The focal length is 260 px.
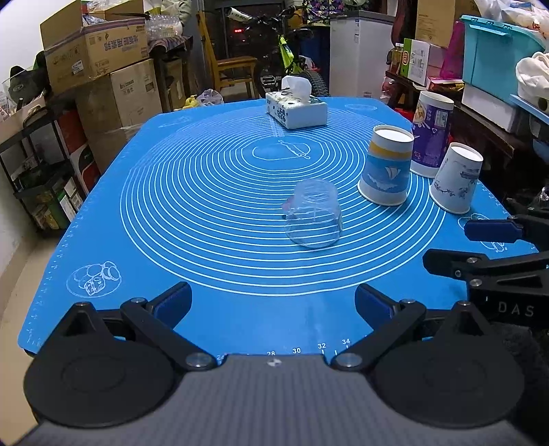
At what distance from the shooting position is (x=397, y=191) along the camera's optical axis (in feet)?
0.960

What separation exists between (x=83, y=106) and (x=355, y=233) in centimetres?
119.4

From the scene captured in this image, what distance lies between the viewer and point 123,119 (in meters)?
0.887

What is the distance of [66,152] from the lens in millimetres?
841

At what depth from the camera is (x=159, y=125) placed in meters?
0.583

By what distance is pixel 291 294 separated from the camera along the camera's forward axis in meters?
0.221

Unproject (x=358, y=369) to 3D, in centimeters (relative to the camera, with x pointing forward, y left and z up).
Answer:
(5.5, -2.1, -3.7)

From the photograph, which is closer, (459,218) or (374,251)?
(374,251)

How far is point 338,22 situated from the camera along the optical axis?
140.5cm

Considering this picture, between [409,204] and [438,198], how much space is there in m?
0.048

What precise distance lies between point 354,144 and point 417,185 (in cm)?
14.6

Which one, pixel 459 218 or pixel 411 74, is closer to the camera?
pixel 459 218

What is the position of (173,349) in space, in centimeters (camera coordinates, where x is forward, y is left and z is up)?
(6.2, 2.9, -3.6)

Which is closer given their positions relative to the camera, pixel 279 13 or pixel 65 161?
pixel 65 161

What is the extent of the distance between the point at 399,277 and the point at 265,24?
5.341 ft

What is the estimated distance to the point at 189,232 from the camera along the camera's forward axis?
28.5 cm

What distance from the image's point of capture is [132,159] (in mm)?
447

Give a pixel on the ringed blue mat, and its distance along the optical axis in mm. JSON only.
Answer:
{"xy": [205, 212], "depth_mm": 311}
